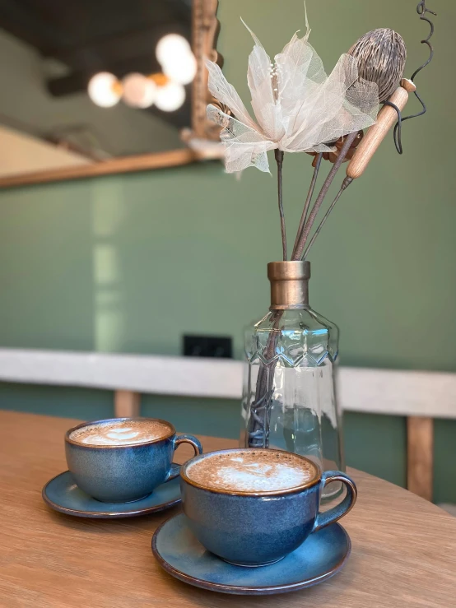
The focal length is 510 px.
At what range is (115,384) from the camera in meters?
1.34

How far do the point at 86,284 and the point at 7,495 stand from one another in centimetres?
92

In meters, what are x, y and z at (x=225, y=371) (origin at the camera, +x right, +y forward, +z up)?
(0.00, 1.20, -0.16)

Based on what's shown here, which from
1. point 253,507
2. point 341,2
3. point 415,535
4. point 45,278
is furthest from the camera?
point 45,278

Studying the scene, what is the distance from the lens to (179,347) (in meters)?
1.36

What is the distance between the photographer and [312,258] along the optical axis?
118 centimetres

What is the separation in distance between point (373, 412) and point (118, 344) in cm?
72

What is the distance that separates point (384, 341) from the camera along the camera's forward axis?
113 centimetres

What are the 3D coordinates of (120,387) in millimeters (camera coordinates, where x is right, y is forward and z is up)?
(-280, 1336, -219)

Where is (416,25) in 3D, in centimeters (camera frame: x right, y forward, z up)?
(39, 107, 58)

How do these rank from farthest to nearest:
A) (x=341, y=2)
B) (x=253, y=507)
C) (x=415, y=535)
(x=341, y=2), (x=415, y=535), (x=253, y=507)

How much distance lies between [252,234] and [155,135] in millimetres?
377

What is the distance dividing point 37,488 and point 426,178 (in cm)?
94

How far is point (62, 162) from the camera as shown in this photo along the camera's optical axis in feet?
4.85

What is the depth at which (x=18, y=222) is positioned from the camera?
1.58 meters

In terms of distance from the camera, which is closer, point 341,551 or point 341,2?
point 341,551

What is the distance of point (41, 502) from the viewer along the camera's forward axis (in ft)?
1.97

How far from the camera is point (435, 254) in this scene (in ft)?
3.56

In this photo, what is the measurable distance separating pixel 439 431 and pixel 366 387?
185 mm

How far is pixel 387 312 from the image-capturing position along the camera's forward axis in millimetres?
1129

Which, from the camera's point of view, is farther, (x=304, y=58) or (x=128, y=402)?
(x=128, y=402)

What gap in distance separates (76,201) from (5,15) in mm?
610

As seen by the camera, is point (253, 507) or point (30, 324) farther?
point (30, 324)
